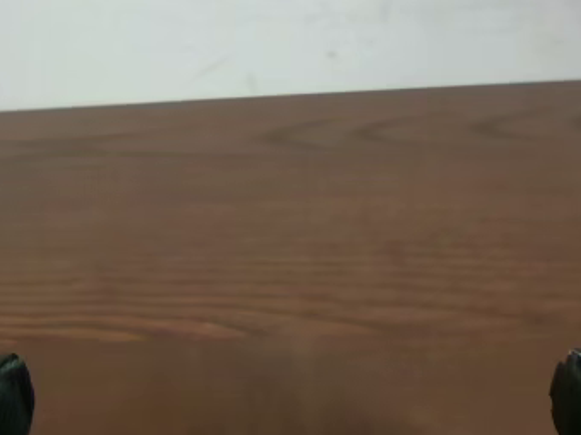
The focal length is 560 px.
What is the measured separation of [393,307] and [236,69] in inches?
14.19

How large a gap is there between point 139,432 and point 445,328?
0.18 metres

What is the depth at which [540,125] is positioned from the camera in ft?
1.71

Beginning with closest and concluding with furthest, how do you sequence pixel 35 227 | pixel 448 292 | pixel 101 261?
pixel 448 292, pixel 101 261, pixel 35 227

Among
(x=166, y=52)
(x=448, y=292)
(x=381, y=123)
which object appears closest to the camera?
(x=448, y=292)

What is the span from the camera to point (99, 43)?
1.930 feet

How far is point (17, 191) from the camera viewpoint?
19.11 inches

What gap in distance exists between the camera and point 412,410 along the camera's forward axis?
284 millimetres

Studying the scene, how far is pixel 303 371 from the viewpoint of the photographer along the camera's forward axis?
30.9 centimetres

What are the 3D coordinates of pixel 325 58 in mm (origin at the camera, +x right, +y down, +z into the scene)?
(38, -172, 593)

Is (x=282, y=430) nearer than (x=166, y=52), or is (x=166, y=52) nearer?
(x=282, y=430)

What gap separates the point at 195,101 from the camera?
0.62 meters

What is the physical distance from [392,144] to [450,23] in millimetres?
166

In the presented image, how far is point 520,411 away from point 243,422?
138mm

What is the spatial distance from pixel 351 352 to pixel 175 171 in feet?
0.84

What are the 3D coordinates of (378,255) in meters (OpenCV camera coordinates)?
(0.060, 0.025, 0.383)

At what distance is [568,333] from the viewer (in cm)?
31.6

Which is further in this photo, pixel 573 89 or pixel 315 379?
pixel 573 89

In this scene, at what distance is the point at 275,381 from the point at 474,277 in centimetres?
14.6

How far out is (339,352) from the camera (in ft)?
1.04

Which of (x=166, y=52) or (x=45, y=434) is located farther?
(x=166, y=52)

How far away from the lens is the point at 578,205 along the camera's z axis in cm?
41.3

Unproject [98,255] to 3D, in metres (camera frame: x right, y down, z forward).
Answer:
(-0.139, 0.027, 0.405)
